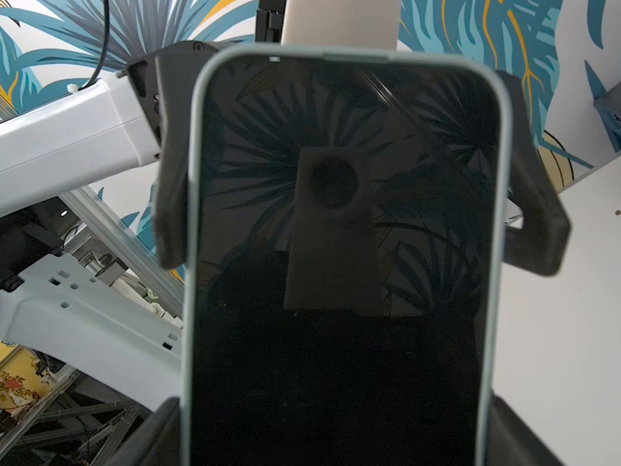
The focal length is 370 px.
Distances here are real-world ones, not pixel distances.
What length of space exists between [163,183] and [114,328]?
0.254 metres

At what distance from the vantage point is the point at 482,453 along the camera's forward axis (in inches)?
3.58

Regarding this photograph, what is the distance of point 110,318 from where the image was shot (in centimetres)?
30.4

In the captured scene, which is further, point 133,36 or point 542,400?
point 133,36

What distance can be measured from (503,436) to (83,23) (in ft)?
2.246

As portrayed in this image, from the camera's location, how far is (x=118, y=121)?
0.730 ft

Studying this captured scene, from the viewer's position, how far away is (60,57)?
0.580 meters

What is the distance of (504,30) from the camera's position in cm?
45.4

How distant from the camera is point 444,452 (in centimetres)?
9.2

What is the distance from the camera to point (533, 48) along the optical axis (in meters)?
0.457

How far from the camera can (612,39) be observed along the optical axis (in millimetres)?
436

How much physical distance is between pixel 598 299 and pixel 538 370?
0.081 m

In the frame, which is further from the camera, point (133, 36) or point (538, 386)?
point (133, 36)

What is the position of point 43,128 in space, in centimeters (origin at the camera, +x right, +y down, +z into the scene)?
(-16.0, -5.9, 22.9)

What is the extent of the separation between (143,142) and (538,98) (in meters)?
0.499

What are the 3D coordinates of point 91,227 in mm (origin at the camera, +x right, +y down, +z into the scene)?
(-382, -12, 676)

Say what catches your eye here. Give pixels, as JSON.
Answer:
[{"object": "phone", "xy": [342, 313]}]

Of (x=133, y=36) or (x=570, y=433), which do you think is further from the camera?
(x=133, y=36)
